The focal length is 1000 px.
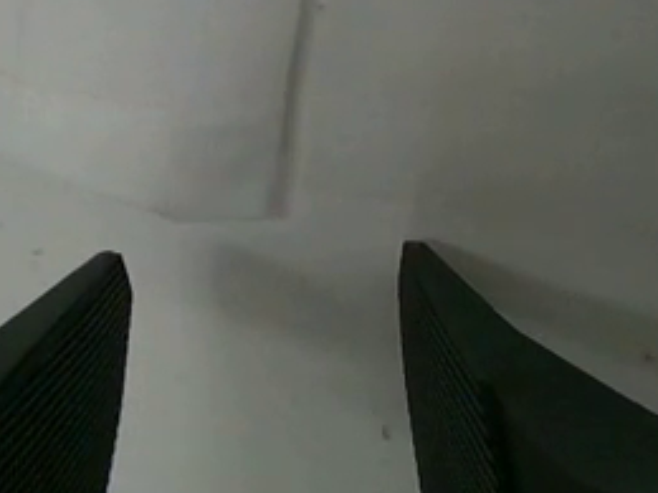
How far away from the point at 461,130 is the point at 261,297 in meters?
0.05

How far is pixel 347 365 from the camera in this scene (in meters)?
0.17

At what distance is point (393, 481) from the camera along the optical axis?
16.6 cm

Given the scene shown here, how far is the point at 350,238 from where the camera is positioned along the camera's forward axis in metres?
0.16

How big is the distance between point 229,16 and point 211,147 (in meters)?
0.02

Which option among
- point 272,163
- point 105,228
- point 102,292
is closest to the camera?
point 102,292

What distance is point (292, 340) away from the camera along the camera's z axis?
6.70 inches

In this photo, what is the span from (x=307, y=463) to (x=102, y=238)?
57mm

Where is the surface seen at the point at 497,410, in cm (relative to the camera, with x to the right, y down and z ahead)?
(1.4, 1.4, 8.8)

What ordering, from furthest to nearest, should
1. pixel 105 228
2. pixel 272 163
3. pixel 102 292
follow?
pixel 105 228 > pixel 272 163 > pixel 102 292

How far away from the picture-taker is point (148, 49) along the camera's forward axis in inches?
6.71

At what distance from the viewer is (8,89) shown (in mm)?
192

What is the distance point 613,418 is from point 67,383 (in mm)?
58

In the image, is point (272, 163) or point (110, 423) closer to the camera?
point (110, 423)

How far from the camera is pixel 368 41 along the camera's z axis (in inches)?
5.80

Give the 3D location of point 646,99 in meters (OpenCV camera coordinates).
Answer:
(0.041, -0.019, 0.128)

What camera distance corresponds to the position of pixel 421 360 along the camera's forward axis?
130mm

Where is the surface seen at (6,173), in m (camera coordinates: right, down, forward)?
(-0.065, -0.015, 0.199)

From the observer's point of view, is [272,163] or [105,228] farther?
[105,228]

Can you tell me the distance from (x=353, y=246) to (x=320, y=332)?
0.67 inches

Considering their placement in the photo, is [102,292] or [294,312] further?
[294,312]

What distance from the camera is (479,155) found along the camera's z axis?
0.14 m

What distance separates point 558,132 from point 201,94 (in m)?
0.06
